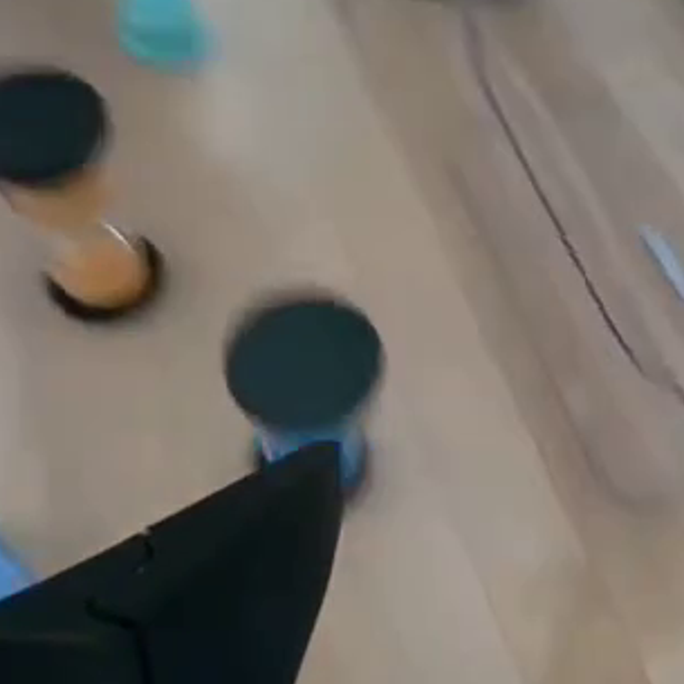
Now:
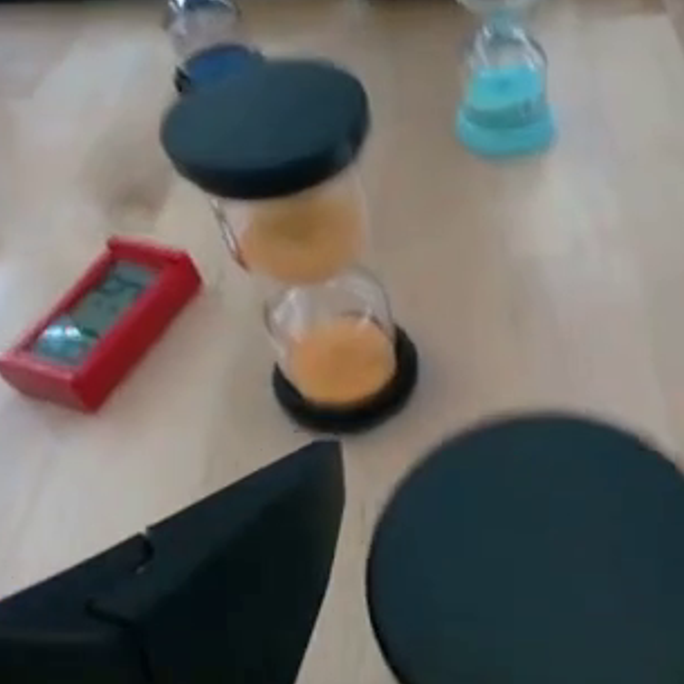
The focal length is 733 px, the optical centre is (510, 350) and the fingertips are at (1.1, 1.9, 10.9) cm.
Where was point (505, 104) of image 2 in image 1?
[166, 24]
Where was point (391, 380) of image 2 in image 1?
[147, 278]
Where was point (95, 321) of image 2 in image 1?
out of view
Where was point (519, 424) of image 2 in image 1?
[285, 311]
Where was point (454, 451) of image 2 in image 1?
[252, 339]
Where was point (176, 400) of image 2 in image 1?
out of view
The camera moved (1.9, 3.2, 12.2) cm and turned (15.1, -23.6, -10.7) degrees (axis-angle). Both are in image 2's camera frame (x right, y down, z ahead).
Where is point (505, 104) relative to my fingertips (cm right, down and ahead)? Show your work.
In image 1: (166, 24)
Lens distortion: small
Without the rotation = (166, 24) rotated by (-15.1, 23.6, 10.7) degrees = (541, 230)
Disparity in y = 230 - 104 = 126 px
Pixels from centre = 230 - 350 = -120 px
Depth = (focal length * move down - pixels from centre * move ahead) / disparity = (733 * 3.2 - (-120) * 12.2) / 126 = (2345.6 - (-1464)) / 126 = 3809.6 / 126 = 30.2 cm
Right of the camera = (x - centre x) * depth / focal length = (505 - 510) * 30.2 / 733 = -0.2 cm
Down from the camera = (y - centre y) * depth / focal length = (104 - 350) * 30.2 / 733 = -10.1 cm
Offset = (right, down, depth) - fingertips = (-0.2, -10.1, 30.2) - (1.1, 1.9, 10.9) = (-1.3, -12.0, 19.3) cm
Between the fingers? no
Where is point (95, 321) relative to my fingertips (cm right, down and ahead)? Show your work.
In image 1: out of view, so can't triangulate
Depth ~ 24.4 cm
Right of the camera = (x - centre x) * depth / focal length = (95 - 510) * 24.4 / 733 = -13.8 cm
Down from the camera = (y - centre y) * depth / focal length = (321 - 350) * 24.4 / 733 = -1.0 cm
Offset = (right, down, depth) - fingertips = (-13.8, -1.0, 24.4) - (1.1, 1.9, 10.9) = (-14.9, -2.9, 13.5) cm
Between the fingers? no
